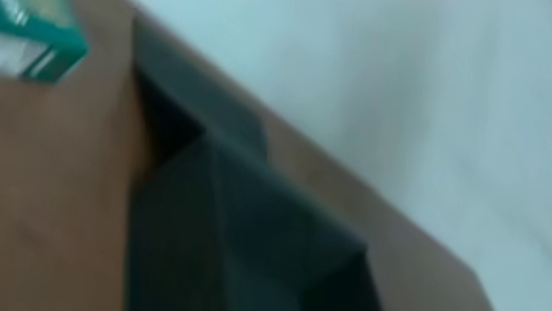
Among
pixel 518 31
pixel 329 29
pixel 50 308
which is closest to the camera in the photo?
pixel 50 308

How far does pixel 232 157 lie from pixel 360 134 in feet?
1.51

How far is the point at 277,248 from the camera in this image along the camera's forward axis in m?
0.51

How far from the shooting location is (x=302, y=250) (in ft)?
1.72

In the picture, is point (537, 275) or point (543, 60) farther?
point (537, 275)

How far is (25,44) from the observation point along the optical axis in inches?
15.27

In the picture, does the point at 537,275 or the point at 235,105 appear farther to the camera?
the point at 537,275

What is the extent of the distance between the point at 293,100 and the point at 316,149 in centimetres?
8.3

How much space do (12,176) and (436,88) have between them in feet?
2.03

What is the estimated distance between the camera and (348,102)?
83.0 cm

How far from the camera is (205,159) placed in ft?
1.36

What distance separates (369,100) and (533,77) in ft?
0.80

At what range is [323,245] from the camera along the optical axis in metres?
0.52

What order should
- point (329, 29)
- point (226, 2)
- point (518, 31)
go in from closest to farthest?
point (226, 2)
point (329, 29)
point (518, 31)

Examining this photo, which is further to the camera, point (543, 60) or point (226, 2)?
point (543, 60)

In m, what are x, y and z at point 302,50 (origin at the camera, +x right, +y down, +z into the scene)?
(0.032, -0.130, 0.757)

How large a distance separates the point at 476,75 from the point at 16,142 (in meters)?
0.64

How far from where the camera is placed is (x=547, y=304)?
4.357 feet

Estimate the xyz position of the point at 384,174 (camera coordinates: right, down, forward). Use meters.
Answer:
(0.163, 0.027, 0.946)

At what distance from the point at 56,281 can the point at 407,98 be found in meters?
0.60

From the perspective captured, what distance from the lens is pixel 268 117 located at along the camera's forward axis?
2.516 ft

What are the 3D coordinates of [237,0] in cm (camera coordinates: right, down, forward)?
(-4.4, -17.5, 69.0)

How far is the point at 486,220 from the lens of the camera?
107.8 cm
